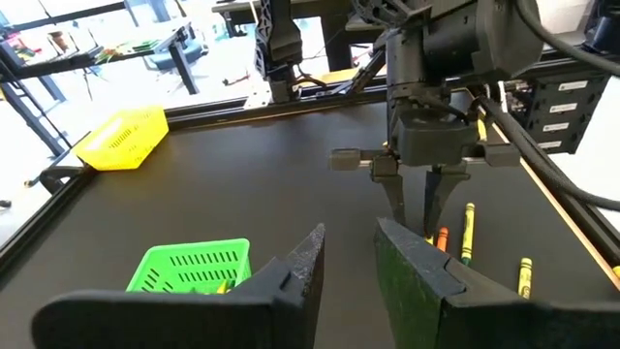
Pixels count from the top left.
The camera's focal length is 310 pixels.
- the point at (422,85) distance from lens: 27.9 cm.
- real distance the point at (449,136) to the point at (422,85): 6.4 cm.
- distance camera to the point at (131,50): 174.1 cm.
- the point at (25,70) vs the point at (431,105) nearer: The point at (431,105).
